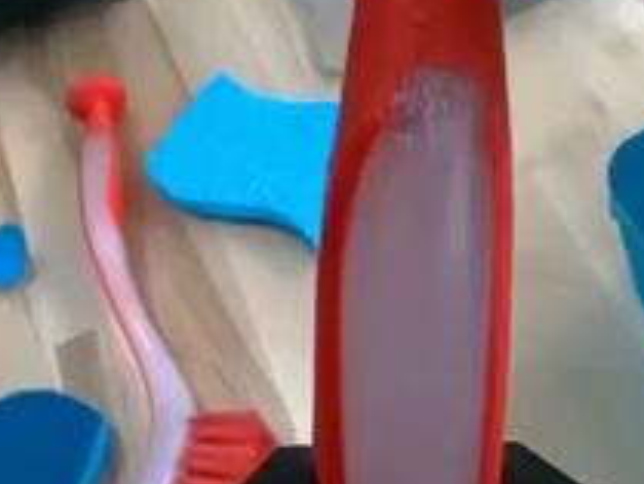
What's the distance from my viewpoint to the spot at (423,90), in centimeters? 8.6 cm
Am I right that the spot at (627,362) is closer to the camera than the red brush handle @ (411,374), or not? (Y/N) N
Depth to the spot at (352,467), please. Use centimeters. 9.0 cm
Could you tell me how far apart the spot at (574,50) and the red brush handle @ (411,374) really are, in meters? 0.404 m
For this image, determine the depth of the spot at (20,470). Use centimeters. 39.8 cm
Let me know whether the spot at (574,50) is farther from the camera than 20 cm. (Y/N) Y
